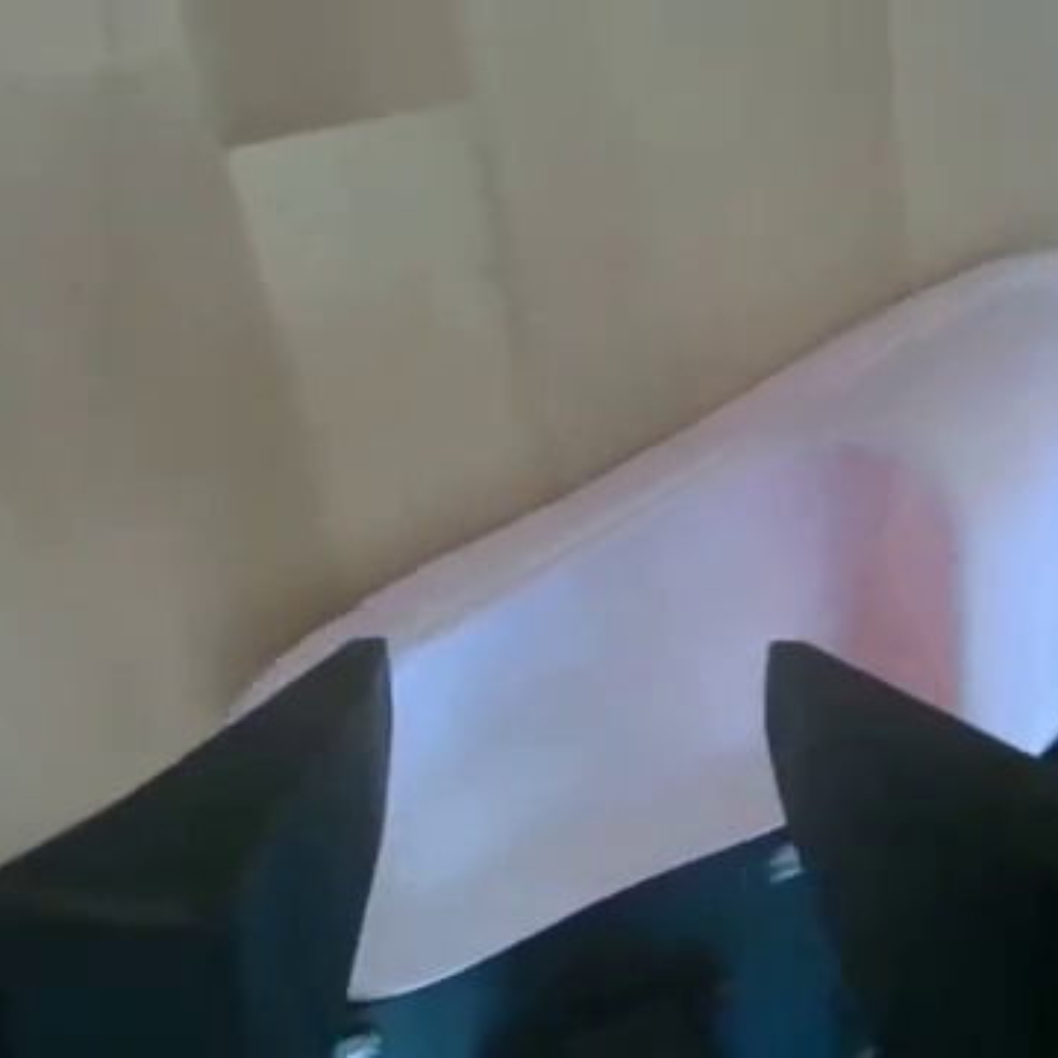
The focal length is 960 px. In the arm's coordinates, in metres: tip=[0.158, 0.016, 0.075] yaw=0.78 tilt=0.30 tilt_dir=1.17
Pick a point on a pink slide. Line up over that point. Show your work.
Pink slide: pixel (933, 512)
Where the gripper would land: (431, 504)
Gap right in the picture ≈ 0.095 m
Gap up in the picture ≈ 0.001 m
Picture right, in the arm's axes = (cos(yaw), sin(yaw)) = (cos(0.78), sin(0.78)) = (0.711, 0.703)
Picture up, in the arm's axes = (-sin(yaw), cos(yaw)) = (-0.703, 0.711)
Move = gap right · picture right + gap up · picture up = 0.095 · (0.711, 0.703) + 0.001 · (-0.703, 0.711) = (0.067, 0.067) m
Goal = tip + move = (0.158, 0.016) + (0.067, 0.067) = (0.225, 0.083) m
Length of the move = √(0.067² + 0.067²) = 0.095 m
Lined up before moving (within 0.02 m)? 0.095 ≥ 0.02, so no
